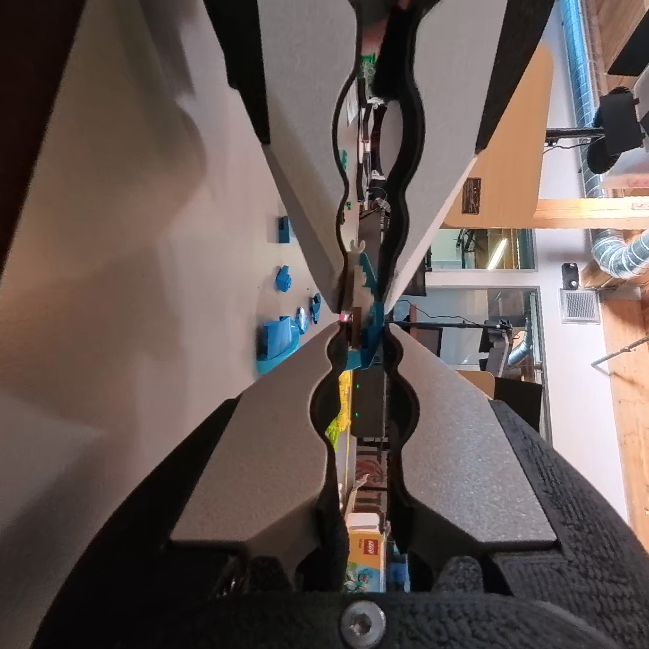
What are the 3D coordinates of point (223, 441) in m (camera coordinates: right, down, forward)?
(-0.022, 0.026, 0.085)

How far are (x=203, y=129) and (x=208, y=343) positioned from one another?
0.253 ft

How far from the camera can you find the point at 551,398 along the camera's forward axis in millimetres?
3708

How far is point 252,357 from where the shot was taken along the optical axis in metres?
0.19

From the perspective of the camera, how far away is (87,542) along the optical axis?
0.09 metres

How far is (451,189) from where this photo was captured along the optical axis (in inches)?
4.96

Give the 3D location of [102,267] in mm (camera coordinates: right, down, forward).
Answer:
(-52, -12, 99)

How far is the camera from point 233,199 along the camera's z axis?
0.17 meters

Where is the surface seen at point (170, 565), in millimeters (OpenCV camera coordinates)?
(-24, 39, 60)

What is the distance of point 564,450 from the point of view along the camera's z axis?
11.544ft

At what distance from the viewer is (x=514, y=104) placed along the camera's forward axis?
76.1 centimetres

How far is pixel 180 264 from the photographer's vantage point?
132 mm

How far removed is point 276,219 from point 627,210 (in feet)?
12.18

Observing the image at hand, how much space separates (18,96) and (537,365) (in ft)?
15.04

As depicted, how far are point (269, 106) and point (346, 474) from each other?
57.3 cm

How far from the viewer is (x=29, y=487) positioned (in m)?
0.08
